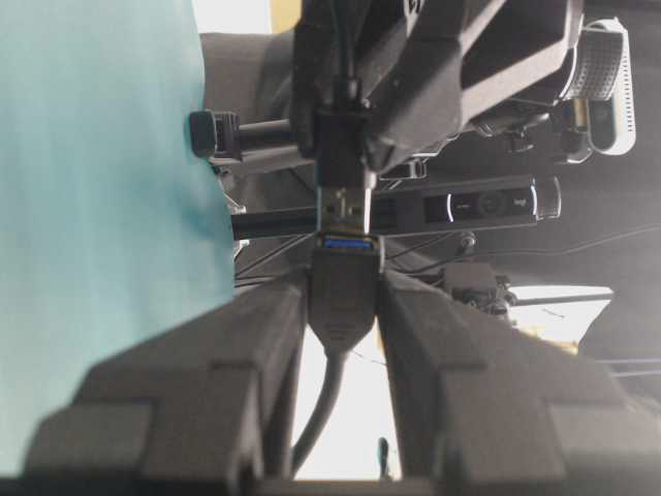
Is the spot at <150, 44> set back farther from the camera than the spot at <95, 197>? yes
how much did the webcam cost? can't tell from a photo
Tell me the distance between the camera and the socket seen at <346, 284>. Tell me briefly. Somewhere near 15.7 cm.
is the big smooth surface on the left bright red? no, it's teal
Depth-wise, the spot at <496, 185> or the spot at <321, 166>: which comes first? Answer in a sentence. The spot at <321, 166> is nearer the lens.
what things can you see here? usb connectors, cables, dark gripper jaws, a webcam, robot arm parts, a teal surface
